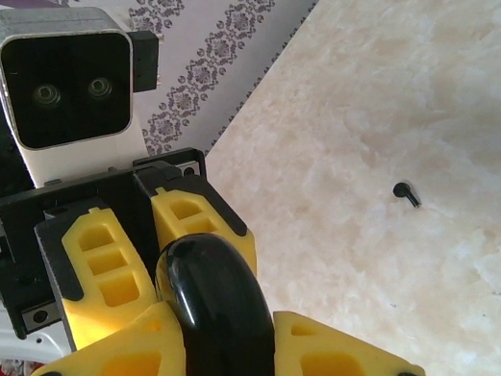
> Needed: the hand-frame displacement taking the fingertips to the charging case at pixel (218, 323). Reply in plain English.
Roughly 0.003 metres to the left, 0.014 metres up and 0.011 metres back.
